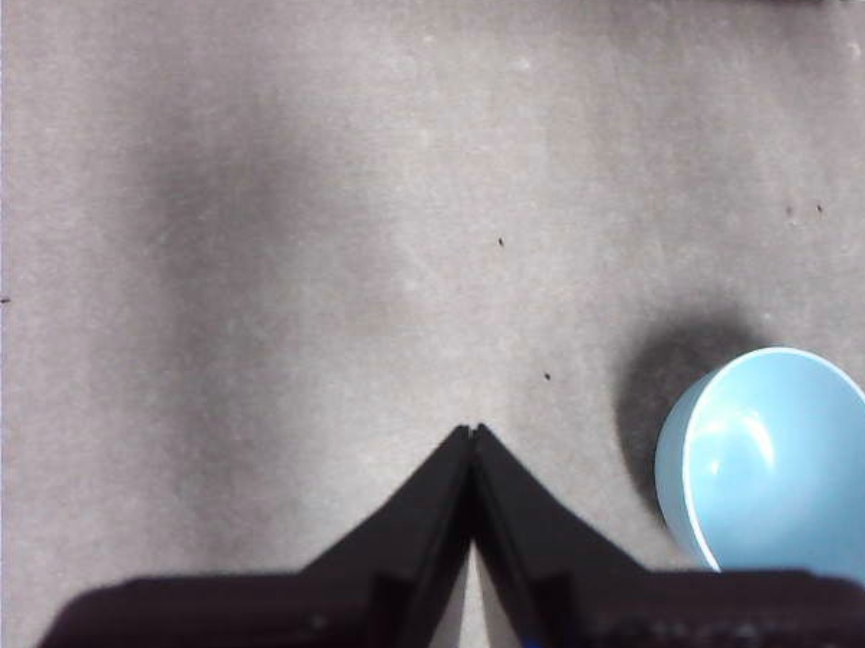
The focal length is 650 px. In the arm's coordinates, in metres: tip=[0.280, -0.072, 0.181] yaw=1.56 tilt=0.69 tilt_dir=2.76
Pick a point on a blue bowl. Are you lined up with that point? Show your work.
Blue bowl: at (778, 467)
Going straight down, the gripper lands at: (361, 475)
Error right in the picture ≈ 0.220 m
Error up in the picture ≈ 0.005 m
Picture right, in the arm's axes = (cos(yaw), sin(yaw)) = (cos(1.56), sin(1.56)) = (0.011, 1.000)
Picture up, in the arm's axes = (-sin(yaw), cos(yaw)) = (-1.000, 0.011)
Move = error right * picture right + error up * picture up = 0.220 * (0.011, 1.000) + 0.005 * (-1.000, 0.011) = (-0.003, 0.220) m
Target = tip + move = (0.280, -0.072) + (-0.003, 0.220) = (0.277, 0.148) m
Distance to move = sqrt((-0.003)^2 + 0.220^2) = 0.220 m
Lined up (within 0.02 m)? 0.220 >= 0.02, so no
